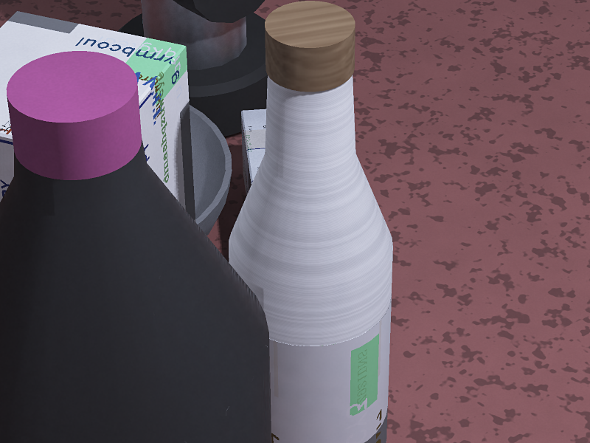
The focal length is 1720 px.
The point at [177, 2] is how far from the camera?
Options: 58.1 cm | 88.1 cm
88.1 cm
How much distance separates the camera from the point at [198, 185]?
Options: 85.1 cm | 59.2 cm
85.1 cm
How much further from the lens than the point at [21, 427] is the point at [9, 172]?
Options: 29.3 cm | 93.6 cm | 16.4 cm | 52.4 cm
16.4 cm
Identify whichever of the point at [94, 384] and the bottle located at [317, 238] lies farther from the camera.
Options: the point at [94, 384] | the bottle located at [317, 238]
the bottle located at [317, 238]
The point at [531, 16] from the bottle located at [317, 238], distance?
Options: 45.9 cm | 22.1 cm | 31.8 cm
45.9 cm
Camera-to-point at [116, 19] range?
Options: 101.6 cm | 208.0 cm | 425.7 cm | 871.2 cm
101.6 cm
How far would I have to move to get from the point at [198, 185] to the point at [177, 2] in a straight line?
Options: 20.8 cm | 10.0 cm
10.0 cm
How far are the point at [21, 427] and the point at [116, 19] from each other?
Options: 14.3 cm | 133.2 cm | 63.2 cm | 30.0 cm
63.2 cm
